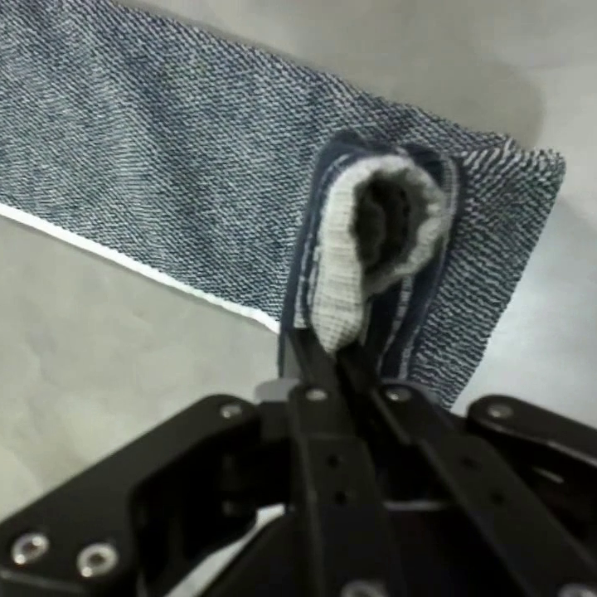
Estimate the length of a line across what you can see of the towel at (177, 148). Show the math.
True size ≈ 16.4 cm
Edge pixels: (127, 266), (224, 39)
Apparent size = √((224 − 127)² + (266 − 39)²) = 247 px
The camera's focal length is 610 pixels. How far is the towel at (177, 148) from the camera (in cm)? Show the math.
Distance from the camera = focal length × true size / apparent size = 610 × 16.4 / 247 = 40.5 cm
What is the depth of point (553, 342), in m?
0.345
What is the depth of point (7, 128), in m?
0.425
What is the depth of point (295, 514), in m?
0.097
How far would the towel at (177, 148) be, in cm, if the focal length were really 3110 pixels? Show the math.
Distance from the camera = focal length × true size / apparent size = 3110 × 16.4 / 247 = 206.5 cm
